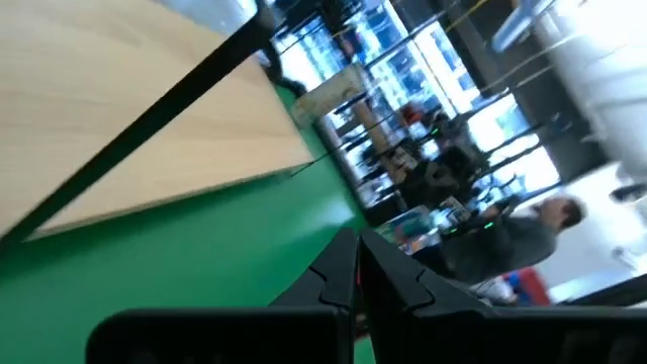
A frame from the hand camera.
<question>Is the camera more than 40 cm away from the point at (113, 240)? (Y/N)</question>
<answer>N</answer>
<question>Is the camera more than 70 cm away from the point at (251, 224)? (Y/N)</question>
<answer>N</answer>
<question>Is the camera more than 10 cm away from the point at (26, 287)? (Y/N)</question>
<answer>Y</answer>
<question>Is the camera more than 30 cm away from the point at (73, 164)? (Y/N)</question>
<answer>N</answer>
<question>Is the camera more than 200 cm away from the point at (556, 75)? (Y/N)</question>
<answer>Y</answer>
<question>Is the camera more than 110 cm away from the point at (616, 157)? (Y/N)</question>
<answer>Y</answer>
